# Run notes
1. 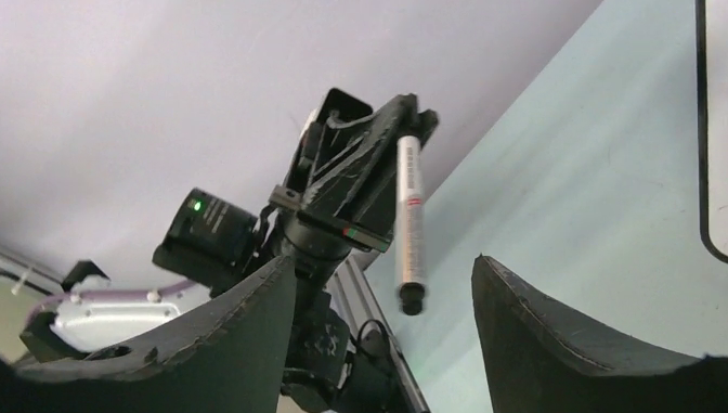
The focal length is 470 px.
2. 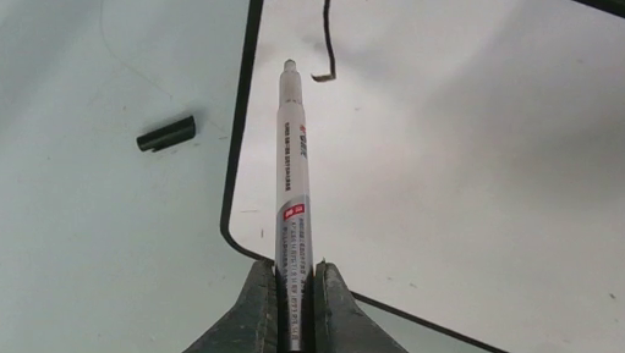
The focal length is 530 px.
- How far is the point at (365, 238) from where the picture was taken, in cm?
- 29.5 centimeters
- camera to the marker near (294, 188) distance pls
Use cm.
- 15.9 centimeters
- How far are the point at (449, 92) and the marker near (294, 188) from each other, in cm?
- 9.9 centimeters
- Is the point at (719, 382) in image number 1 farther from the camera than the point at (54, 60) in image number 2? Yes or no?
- no
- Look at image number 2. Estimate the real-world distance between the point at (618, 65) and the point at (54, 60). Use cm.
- 35.3 centimeters
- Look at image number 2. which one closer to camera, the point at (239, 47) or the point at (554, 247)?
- the point at (554, 247)
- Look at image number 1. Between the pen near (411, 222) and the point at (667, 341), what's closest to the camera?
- the pen near (411, 222)
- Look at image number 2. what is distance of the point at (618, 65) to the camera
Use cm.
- 20.0 centimeters
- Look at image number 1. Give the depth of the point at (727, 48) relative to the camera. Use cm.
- 27.3 centimeters
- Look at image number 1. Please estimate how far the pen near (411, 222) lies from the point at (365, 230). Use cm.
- 10.2 centimeters
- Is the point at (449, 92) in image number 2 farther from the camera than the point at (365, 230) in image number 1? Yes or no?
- no
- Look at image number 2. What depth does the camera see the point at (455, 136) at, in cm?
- 23.8 centimeters
